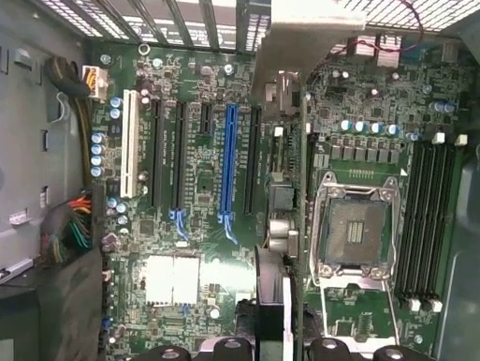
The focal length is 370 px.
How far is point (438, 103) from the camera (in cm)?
31.3
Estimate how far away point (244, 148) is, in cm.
31.1
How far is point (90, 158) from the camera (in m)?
0.309
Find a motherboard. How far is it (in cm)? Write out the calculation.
Location: (201, 172)
Endpoints: (106, 204), (453, 207)
Size in pixels = √((453 − 106)² + (207 − 204)²) = 347 px
Actual size ≈ 30.3 cm
Distance from the camera = focal length × actual size / size in pixels = 370 × 30.3 / 347 = 32.3 cm
